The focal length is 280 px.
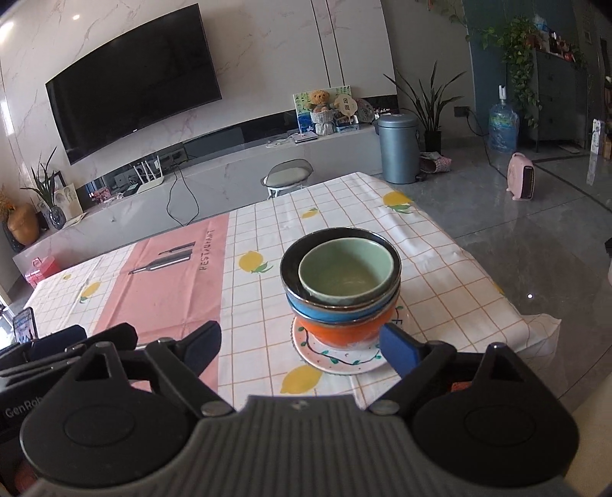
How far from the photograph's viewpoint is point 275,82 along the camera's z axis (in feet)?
5.11

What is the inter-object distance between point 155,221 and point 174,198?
0.707 ft

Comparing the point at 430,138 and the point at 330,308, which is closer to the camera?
the point at 330,308

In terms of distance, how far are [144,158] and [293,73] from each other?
1.13m

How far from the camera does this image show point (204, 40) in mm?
1245

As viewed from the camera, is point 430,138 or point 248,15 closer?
point 248,15

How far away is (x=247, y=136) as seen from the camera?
5.718 ft

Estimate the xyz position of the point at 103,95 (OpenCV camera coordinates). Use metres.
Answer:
(-1.265, -1.043, 1.286)

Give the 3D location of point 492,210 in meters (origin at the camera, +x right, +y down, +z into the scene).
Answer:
(0.954, -0.241, 1.198)

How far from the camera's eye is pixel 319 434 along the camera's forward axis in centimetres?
4.8

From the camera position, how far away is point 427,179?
1.56m

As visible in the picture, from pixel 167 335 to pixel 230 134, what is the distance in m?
1.61

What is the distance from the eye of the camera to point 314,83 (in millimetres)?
1594

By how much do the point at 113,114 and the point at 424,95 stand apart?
2060mm

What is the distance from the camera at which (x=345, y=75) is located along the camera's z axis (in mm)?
1585

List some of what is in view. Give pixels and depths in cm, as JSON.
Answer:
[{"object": "small patterned plate", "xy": [337, 361], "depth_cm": 30.8}, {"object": "table", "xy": [440, 268], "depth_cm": 41.2}]

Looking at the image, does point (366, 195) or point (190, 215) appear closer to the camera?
point (366, 195)

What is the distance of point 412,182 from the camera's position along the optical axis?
156.6 cm
